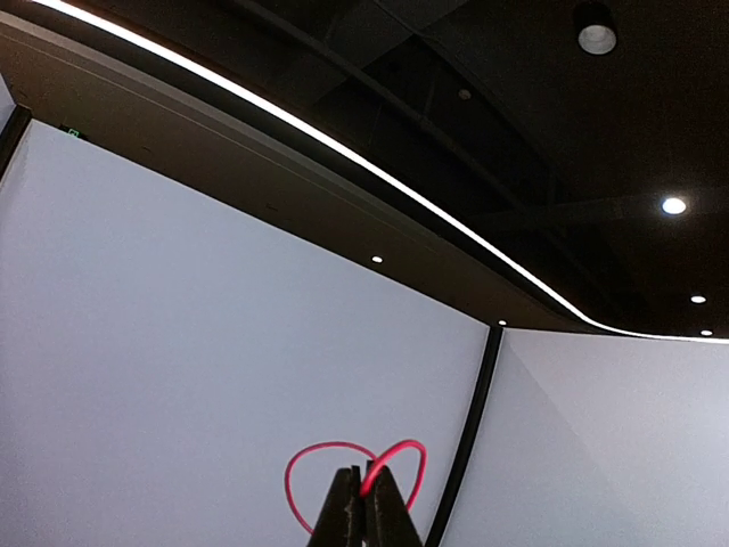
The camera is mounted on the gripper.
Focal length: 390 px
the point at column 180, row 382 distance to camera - 60.8 cm
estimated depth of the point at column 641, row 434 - 64.6 cm
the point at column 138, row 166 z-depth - 57.1 cm
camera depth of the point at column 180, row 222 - 61.5 cm
